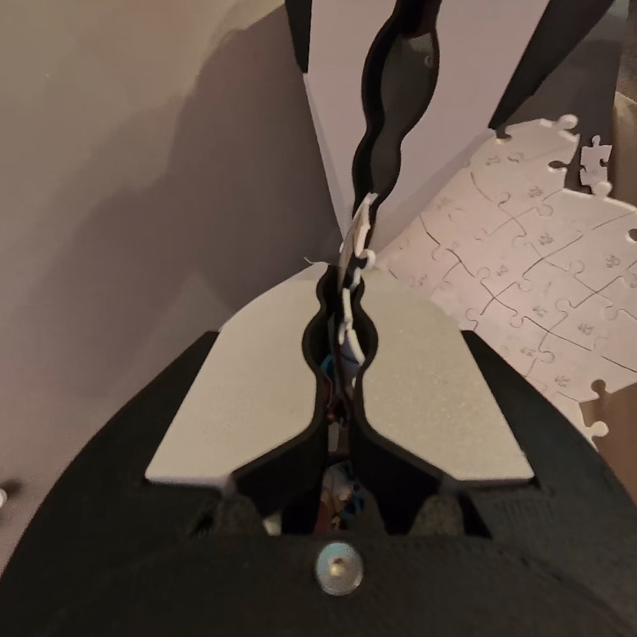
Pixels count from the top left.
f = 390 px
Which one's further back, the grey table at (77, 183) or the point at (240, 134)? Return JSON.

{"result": "point at (240, 134)"}

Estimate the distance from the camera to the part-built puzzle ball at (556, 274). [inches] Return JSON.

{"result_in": 6.3}

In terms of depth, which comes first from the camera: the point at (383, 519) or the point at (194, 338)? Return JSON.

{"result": "point at (194, 338)"}

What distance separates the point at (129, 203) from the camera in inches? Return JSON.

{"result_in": 5.6}

